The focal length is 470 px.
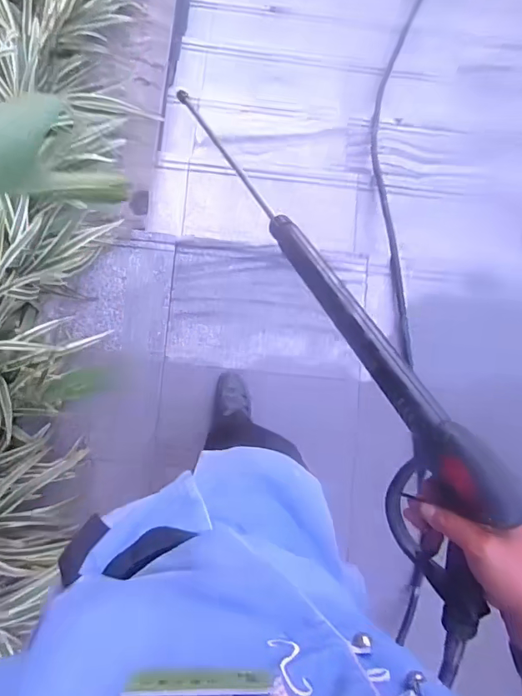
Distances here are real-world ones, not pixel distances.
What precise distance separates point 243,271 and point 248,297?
0.083m

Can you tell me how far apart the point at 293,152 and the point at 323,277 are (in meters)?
1.509

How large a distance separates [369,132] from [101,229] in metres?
1.177

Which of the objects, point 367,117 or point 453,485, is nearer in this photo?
point 453,485

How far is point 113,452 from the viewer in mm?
1353

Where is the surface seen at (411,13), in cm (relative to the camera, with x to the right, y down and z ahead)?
(72.1, -162.2, 233.9)

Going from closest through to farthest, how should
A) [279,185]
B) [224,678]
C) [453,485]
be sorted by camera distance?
[224,678]
[453,485]
[279,185]

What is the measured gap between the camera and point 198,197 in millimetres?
1624

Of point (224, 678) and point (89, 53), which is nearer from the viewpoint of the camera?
point (224, 678)

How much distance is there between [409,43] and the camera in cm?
240.6

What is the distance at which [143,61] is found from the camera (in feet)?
4.835

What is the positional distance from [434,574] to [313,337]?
3.264 ft

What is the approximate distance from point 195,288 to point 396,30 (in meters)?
1.812

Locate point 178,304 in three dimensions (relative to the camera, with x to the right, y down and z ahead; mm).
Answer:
(-260, -136, 1441)

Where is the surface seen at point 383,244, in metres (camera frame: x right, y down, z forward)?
(0.404, -0.345, 1.598)

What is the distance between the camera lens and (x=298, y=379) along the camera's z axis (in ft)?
4.911

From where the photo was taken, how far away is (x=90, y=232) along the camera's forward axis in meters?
1.330

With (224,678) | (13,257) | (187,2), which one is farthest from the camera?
(187,2)

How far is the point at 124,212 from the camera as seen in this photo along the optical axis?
138.8 centimetres

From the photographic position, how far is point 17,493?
1.120 meters

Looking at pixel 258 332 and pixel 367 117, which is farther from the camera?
pixel 367 117

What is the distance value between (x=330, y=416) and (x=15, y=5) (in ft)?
5.150

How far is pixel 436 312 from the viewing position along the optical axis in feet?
5.233
